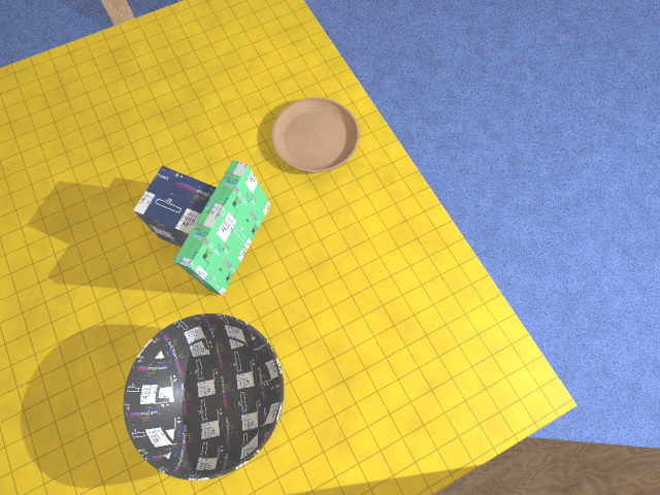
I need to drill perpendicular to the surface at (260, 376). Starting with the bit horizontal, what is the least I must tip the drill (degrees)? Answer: Approximately 48°
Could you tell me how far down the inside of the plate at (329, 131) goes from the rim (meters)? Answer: Approximately 0.011 m
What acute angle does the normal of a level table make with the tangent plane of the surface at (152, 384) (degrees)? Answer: Approximately 32°
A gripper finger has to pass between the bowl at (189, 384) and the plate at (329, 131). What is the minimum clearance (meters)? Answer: Approximately 0.259 m
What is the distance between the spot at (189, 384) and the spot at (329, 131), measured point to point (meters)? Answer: Approximately 0.435 m
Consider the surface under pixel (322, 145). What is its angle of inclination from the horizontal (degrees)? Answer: Approximately 0°
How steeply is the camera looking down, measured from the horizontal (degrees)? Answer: Approximately 70°
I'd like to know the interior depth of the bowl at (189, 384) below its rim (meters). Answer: Approximately 0.076 m
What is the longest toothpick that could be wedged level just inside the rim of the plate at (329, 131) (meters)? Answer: Approximately 0.133 m
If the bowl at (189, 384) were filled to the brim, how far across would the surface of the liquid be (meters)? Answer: Approximately 0.180 m
